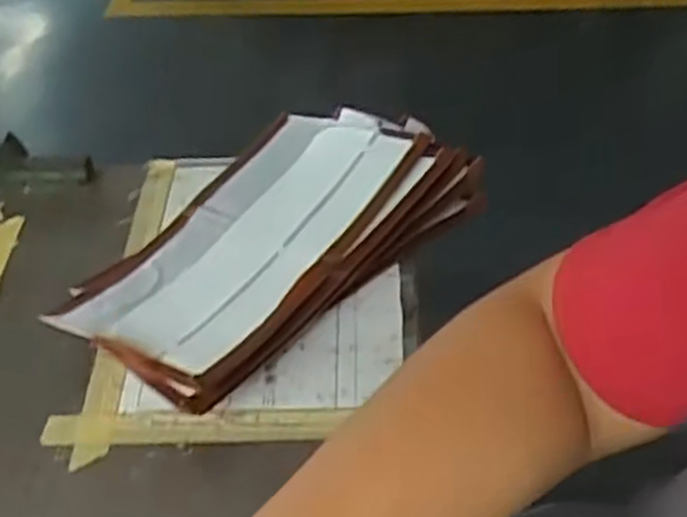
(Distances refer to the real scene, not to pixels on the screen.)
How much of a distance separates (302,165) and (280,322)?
0.127 meters

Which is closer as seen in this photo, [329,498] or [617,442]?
[329,498]

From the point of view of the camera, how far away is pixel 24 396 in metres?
0.413

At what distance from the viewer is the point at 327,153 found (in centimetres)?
51.4

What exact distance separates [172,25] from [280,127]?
7.573 feet

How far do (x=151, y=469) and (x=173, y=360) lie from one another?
52 millimetres

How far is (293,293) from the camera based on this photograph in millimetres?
432

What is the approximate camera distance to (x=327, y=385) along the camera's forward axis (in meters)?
0.417

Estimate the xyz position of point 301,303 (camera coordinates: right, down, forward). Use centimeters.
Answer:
(-2.2, 2.4, 43.0)

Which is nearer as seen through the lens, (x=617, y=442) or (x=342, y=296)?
(x=617, y=442)

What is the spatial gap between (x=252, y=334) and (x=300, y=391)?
0.039 metres

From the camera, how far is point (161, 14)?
2682 mm

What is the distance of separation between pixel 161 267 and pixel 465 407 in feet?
0.704

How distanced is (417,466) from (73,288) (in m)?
0.260

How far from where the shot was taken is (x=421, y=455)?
0.289 meters

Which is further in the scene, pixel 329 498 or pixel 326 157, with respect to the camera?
pixel 326 157

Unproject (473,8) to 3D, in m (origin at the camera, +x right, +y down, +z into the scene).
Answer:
(0.366, -0.713, 2.573)

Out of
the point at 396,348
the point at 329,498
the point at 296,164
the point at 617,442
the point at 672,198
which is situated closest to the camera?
the point at 329,498

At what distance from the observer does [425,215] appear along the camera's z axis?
48.9 cm

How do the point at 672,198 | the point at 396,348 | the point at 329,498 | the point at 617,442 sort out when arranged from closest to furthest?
1. the point at 329,498
2. the point at 672,198
3. the point at 617,442
4. the point at 396,348

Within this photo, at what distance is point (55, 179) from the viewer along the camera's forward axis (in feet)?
1.797

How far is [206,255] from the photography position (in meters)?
0.456

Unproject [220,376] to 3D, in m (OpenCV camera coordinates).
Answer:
(-0.057, 0.055, 0.379)
